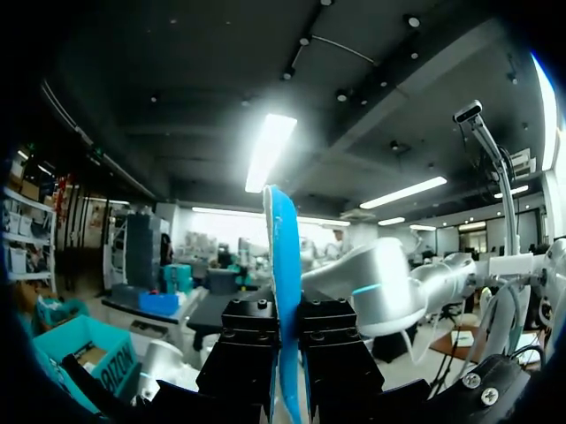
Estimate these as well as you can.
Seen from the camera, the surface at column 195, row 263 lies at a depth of 4.451 m.
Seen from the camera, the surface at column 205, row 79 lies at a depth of 1.703 m.
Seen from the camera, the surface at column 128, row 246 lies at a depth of 1.333 m.
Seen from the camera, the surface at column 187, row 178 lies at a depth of 4.644 m.
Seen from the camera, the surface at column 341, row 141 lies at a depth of 2.341 m.
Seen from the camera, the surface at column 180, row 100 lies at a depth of 1.999 m.
